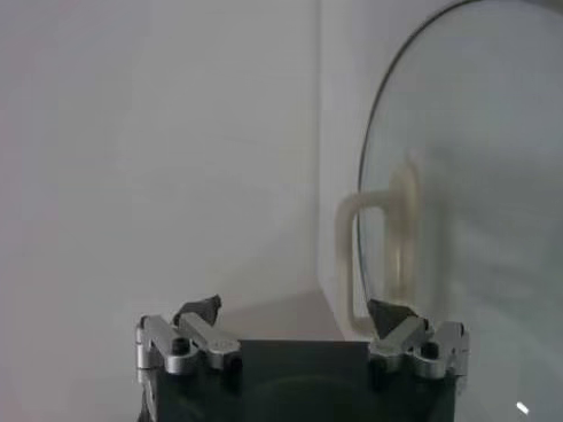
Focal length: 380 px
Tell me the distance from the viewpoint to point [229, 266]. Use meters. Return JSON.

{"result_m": 0.569}

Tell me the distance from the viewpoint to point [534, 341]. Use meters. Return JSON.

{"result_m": 0.166}

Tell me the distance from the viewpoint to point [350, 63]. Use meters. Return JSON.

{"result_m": 0.370}

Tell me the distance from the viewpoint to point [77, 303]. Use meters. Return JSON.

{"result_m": 0.555}

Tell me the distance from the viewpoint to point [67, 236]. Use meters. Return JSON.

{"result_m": 0.517}

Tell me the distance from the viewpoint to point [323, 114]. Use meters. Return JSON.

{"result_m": 0.481}

